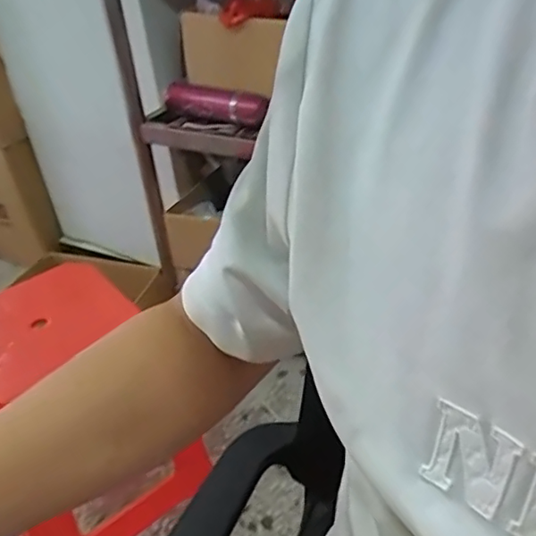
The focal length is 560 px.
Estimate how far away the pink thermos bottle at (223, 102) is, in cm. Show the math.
Edge pixels: (165, 95), (266, 112)
Physical span ≈ 19.8 cm
Span in pixels = √((266 - 165)² + (112 - 95)²) = 102 px
Depth = focal length · physical span / span in pixels = 560 · 19.8 / 102 = 108.7 cm
